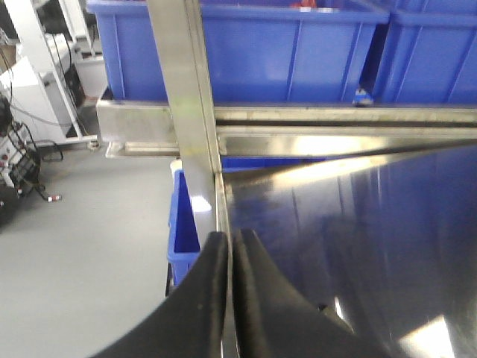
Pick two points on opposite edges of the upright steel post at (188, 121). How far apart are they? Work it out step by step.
Real size ≈ 6.3 cm
Edge pixels: (174, 124), (214, 116)
Size in the image = √((214 − 174)² + (124 − 116)²) = 41 px
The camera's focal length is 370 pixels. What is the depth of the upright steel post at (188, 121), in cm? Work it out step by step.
Distance from the camera = focal length × real size / size in the image = 370 × 6.3 / 41 = 56.9 cm
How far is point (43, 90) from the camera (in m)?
2.002
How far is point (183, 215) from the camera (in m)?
1.018
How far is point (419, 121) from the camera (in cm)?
65.3
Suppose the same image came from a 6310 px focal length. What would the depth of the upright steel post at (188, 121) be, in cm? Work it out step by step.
Distance from the camera = focal length × real size / size in the image = 6310 × 6.3 / 41 = 969.6 cm
